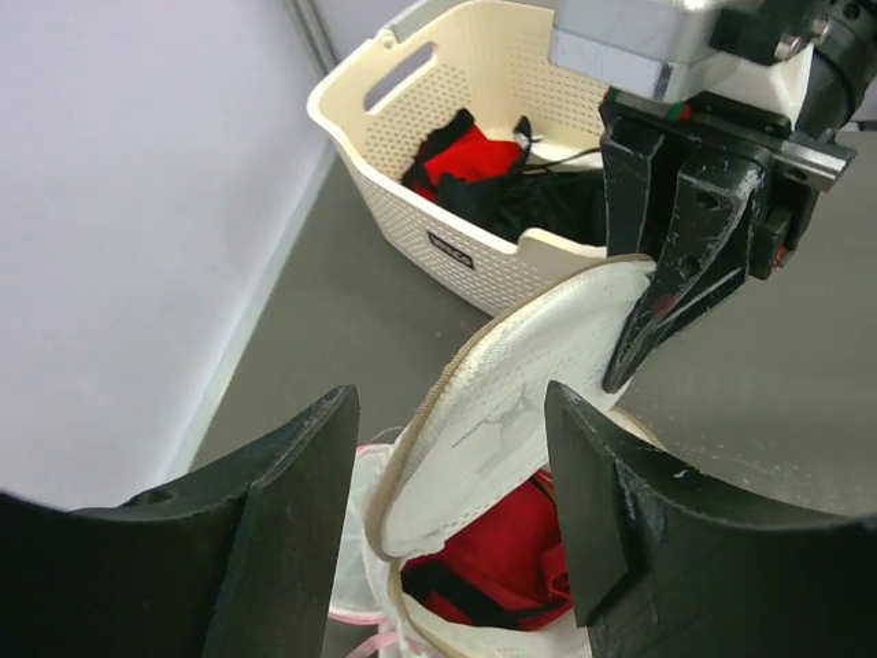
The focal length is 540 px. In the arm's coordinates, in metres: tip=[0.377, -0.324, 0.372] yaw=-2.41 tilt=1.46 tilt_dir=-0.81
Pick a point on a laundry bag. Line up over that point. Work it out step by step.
Laundry bag: at (473, 444)
Spot straight below the gripper: (456, 411)
Error right in the image ~ -0.006 m, ignoring height (the point only appears right of the landing spot because of the viewpoint)
Error up in the image ~ 0.010 m, ignoring height (the point only appears below the landing spot because of the viewpoint)
Image right, in the arm's axes = (cos(yaw), sin(yaw)) = (cos(-2.41), sin(-2.41)) = (-0.744, -0.668)
Image up, in the arm's axes = (-sin(yaw), cos(yaw)) = (0.668, -0.744)
Move = error right * image right + error up * image up = -0.006 * (-0.744, -0.668) + 0.010 * (0.668, -0.744) = (0.011, -0.003) m
Target = tip + move = (0.377, -0.324) + (0.011, -0.003) = (0.388, -0.327) m
Length of the move = sqrt(0.011**2 + (-0.003)**2) = 0.011 m
Lined up before moving (within 0.02 m)? 0.011 < 0.02, so yes
